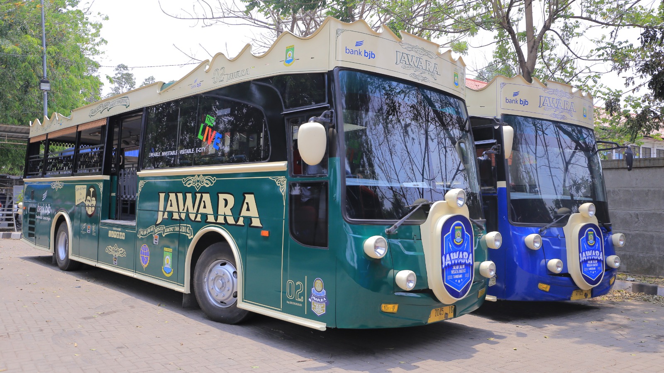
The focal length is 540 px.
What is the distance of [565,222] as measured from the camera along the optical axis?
23.5 feet

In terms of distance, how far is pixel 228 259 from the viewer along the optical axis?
20.7 feet

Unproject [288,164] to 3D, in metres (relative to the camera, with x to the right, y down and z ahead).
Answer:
(-0.45, -0.22, 5.46)

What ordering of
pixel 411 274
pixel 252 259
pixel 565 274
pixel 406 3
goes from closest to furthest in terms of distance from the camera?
pixel 411 274 → pixel 252 259 → pixel 565 274 → pixel 406 3

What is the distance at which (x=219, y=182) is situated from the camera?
253 inches

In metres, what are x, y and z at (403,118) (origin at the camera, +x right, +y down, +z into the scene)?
(0.72, -0.68, 5.40)

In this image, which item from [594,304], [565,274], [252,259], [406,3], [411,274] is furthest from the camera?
[406,3]

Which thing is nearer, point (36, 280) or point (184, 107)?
point (184, 107)

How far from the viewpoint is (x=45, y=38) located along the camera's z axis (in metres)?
23.5

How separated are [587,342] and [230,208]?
4335 millimetres

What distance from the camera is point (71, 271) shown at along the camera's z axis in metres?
10.6

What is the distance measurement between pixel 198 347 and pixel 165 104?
374 centimetres

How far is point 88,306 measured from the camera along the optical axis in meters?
7.37

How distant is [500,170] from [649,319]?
9.56 ft

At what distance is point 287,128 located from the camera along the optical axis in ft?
18.2

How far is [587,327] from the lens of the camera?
22.4ft

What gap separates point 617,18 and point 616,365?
8678 millimetres

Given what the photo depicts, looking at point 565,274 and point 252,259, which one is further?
point 565,274

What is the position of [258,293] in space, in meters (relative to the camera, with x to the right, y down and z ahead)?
(-0.78, 1.13, 5.71)

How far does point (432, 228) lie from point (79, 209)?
7.20m

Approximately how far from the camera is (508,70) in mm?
16141

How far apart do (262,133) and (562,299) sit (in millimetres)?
4471

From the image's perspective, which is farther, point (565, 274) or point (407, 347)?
point (565, 274)
